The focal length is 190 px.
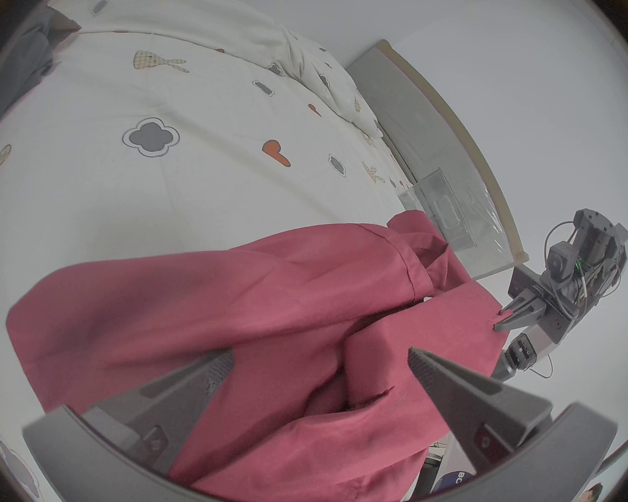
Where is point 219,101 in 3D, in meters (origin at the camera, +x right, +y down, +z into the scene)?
(-0.115, -0.183, 0.177)

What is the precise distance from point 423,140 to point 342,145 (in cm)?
73.9

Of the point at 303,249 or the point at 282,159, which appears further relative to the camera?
the point at 282,159

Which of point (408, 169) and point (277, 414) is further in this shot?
point (408, 169)

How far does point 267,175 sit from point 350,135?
1.287ft

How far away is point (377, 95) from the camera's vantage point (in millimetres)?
858

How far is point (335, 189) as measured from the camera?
0.27 metres

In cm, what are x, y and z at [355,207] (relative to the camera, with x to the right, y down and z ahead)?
(6.6, -7.1, 29.1)

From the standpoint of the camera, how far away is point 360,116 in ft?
1.67

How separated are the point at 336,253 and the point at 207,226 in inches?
3.73

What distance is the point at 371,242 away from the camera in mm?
147

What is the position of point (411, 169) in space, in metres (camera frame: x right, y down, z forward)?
(0.515, -0.441, 0.876)

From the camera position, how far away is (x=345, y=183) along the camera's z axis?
0.998 ft

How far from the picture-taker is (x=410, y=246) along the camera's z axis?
0.529 feet

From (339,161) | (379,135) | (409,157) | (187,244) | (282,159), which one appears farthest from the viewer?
(409,157)

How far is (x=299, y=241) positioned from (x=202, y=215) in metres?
0.07

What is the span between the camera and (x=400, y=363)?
0.320ft

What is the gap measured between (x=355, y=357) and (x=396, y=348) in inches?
1.12

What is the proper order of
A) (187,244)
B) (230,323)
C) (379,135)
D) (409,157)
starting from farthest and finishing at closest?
1. (409,157)
2. (379,135)
3. (187,244)
4. (230,323)

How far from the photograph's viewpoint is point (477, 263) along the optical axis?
0.76 metres

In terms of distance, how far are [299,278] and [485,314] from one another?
0.18m

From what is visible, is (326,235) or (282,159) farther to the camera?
(282,159)

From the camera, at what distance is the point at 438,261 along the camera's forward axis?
0.496 ft
